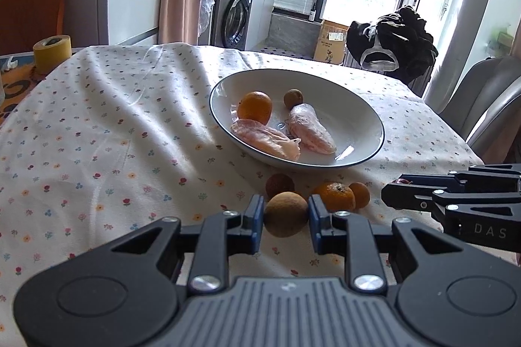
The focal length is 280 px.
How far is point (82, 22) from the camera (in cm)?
75.9
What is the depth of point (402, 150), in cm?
36.0
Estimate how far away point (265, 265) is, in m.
0.194
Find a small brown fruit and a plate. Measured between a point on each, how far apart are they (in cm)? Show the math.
Small brown fruit: at (279, 183), depth ≈ 24.3 cm
Plate: at (356, 128), depth ≈ 35.2 cm
Gap across the image ≈ 10.9 cm
Depth gap = 35.2 − 24.3 = 10.9 cm
Straight-line distance = √(gap across the image² + depth gap²) = √(10.9² + 10.9²) = 15.4 cm
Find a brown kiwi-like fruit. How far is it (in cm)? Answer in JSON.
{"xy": [293, 97], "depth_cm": 36.7}
